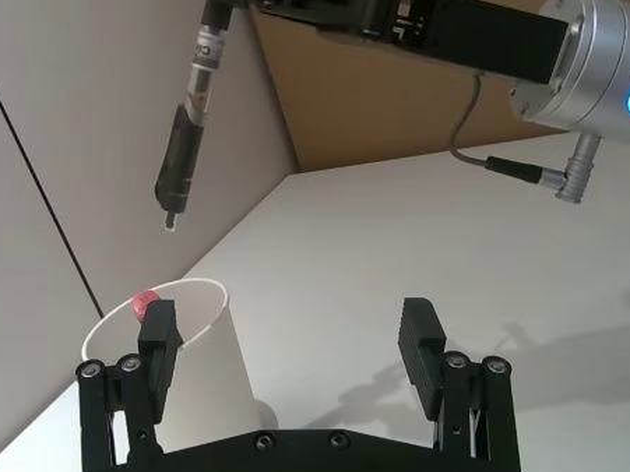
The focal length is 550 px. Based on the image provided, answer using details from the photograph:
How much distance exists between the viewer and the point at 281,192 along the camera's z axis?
0.83 meters

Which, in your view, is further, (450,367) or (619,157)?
(619,157)

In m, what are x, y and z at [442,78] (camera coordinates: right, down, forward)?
(0.166, -0.206, 0.725)

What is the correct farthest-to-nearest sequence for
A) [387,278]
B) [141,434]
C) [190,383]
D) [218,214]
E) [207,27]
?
1. [218,214]
2. [387,278]
3. [190,383]
4. [207,27]
5. [141,434]

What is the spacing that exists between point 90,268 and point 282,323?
0.20 m

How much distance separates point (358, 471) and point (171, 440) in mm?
226

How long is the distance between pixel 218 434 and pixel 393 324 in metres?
0.18

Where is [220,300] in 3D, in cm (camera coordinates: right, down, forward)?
(-5.8, 3.9, 33.2)

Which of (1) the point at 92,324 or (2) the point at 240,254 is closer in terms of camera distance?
(1) the point at 92,324

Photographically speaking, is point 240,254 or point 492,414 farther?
point 240,254

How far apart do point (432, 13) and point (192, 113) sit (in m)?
0.11

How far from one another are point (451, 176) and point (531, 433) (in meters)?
0.42

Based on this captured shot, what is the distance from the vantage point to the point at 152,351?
158 mm

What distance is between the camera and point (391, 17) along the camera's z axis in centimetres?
20.1

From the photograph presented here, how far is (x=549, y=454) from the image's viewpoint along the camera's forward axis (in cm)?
30.5

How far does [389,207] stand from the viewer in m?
0.66

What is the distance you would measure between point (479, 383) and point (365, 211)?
1.716ft

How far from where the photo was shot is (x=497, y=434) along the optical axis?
13.5 centimetres

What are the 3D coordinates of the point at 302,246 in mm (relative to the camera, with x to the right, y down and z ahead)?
(-15, 11, 628)

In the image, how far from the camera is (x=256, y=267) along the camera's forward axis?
0.61 metres

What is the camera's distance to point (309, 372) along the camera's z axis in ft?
1.38

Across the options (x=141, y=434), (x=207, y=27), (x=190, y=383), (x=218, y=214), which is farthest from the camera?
(x=218, y=214)

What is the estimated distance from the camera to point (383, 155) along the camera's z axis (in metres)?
0.82
